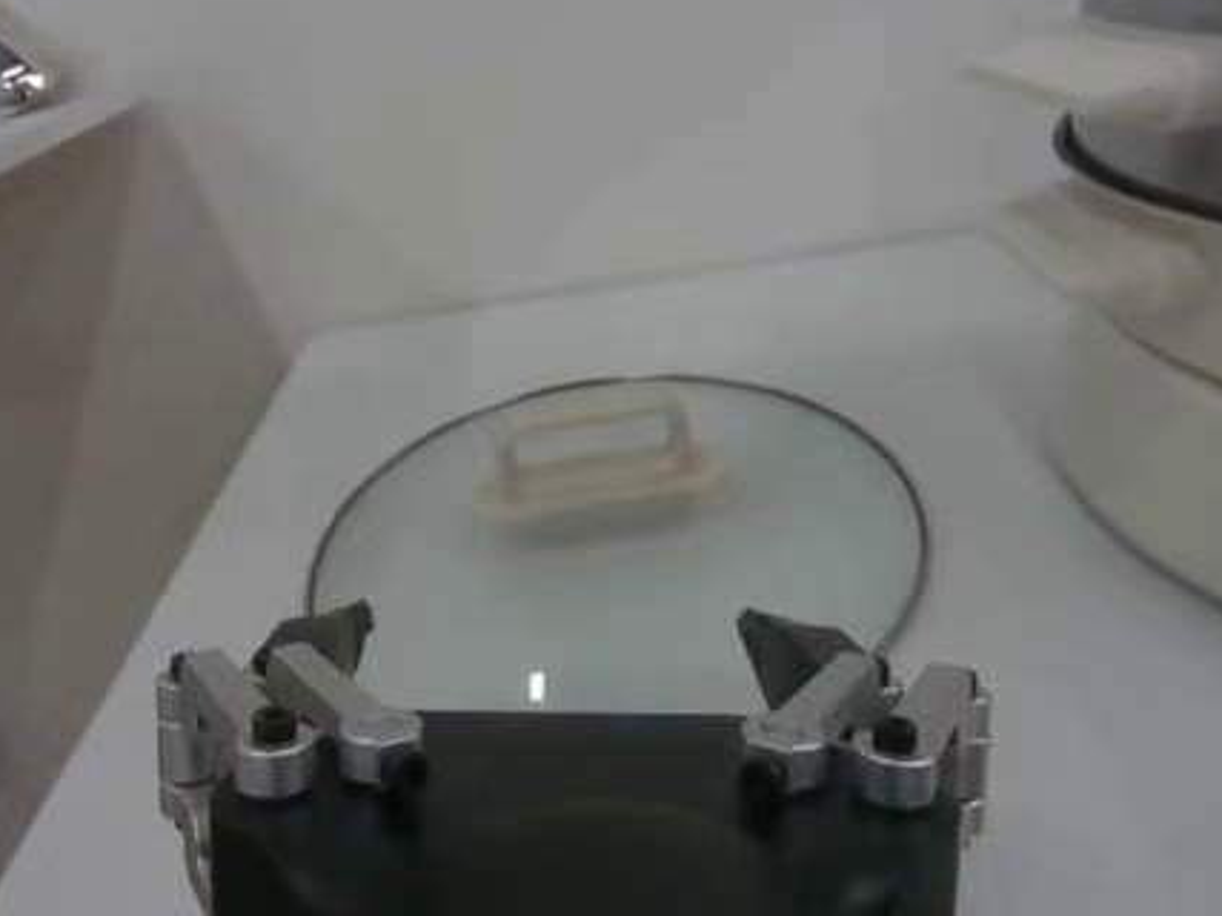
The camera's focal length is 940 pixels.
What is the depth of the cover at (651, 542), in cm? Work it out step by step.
Actual size ≈ 28.9 cm
Edge pixels: (322, 538), (929, 547)
Size in the image = √((929 - 322)² + (547 - 538)²) = 607 px
Depth = focal length × actual size / size in the image = 940 × 28.9 / 607 = 44.8 cm
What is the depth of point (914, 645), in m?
0.354
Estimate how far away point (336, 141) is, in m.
0.680
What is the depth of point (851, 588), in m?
0.386
